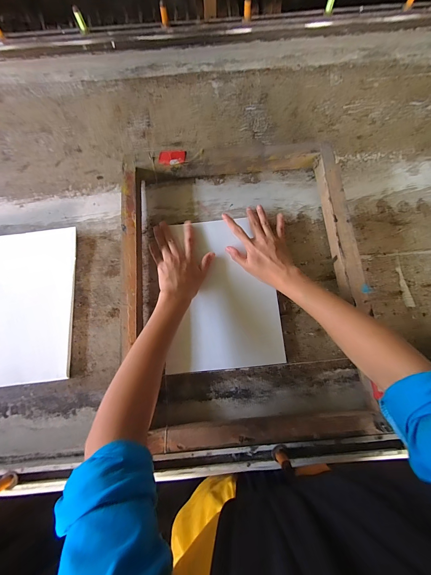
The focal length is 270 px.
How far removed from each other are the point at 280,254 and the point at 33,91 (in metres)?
0.67

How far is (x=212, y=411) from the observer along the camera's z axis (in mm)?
430

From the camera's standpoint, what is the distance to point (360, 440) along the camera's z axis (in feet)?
1.29

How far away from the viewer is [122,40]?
0.63 metres

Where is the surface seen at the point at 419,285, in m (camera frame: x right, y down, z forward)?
(0.373, -0.004, 0.485)

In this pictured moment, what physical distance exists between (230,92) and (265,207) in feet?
0.98

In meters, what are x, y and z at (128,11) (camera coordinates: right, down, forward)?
(-0.388, -1.233, 1.187)

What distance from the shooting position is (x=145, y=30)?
614 millimetres

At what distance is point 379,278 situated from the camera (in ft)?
1.60

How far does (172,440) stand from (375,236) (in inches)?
19.80

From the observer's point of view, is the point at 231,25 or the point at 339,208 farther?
the point at 231,25

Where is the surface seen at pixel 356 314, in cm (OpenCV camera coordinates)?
(18.7, 3.5, 35.3)

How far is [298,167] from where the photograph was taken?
1.733ft

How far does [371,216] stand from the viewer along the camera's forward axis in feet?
1.71

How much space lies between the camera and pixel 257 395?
1.430 ft

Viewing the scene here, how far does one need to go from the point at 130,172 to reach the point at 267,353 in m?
0.41

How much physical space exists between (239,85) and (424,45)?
45.4 centimetres

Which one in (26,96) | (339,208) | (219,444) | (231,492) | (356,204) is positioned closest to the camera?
(219,444)

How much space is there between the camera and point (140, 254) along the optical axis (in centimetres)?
48.6

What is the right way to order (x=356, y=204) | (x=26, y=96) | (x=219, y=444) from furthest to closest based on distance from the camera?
(x=26, y=96)
(x=356, y=204)
(x=219, y=444)

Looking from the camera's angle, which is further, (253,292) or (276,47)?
(276,47)

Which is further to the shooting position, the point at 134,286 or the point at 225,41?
the point at 225,41

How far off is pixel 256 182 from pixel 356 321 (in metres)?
0.34
